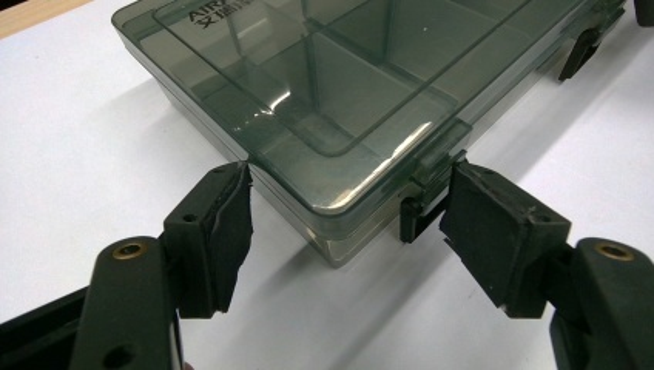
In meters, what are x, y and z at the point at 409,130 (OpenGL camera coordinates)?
(0.022, 0.014, -0.088)

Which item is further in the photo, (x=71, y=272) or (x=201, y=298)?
(x=71, y=272)

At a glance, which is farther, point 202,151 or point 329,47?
point 202,151

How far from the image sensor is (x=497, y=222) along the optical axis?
74 mm

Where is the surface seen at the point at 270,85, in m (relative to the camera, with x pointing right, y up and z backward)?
(-0.017, 0.030, -0.101)

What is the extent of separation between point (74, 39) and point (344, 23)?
0.20m

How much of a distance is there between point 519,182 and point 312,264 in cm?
8.9

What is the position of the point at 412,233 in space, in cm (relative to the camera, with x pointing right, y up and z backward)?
(2.8, -1.6, -11.0)

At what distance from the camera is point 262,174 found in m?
0.09

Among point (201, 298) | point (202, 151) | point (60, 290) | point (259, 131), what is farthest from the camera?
point (202, 151)

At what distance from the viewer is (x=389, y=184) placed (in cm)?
8.5

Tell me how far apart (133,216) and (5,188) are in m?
0.07

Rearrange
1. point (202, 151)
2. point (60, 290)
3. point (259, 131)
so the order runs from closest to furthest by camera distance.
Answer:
point (259, 131)
point (60, 290)
point (202, 151)

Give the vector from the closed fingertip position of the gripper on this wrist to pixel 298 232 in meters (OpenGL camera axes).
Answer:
(-0.021, -0.016, -0.016)

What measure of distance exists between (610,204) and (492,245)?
0.285 ft

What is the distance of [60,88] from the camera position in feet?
0.61

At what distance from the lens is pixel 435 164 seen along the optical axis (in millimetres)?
89

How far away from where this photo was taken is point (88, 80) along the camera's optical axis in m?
0.19

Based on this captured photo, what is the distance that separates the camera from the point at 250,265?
12.3 centimetres

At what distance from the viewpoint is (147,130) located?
0.17 meters

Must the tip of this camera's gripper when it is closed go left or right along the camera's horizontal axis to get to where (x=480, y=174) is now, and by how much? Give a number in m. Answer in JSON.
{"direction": "right", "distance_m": 0.029}

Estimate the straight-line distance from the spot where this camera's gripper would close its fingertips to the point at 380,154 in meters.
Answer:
0.03

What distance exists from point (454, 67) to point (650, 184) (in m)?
0.10

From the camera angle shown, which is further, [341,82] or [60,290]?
[60,290]

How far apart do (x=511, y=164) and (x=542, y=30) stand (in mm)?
51

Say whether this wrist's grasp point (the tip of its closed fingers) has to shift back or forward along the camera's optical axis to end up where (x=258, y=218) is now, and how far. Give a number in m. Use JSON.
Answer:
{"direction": "forward", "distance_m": 0.021}

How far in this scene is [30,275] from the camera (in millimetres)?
127
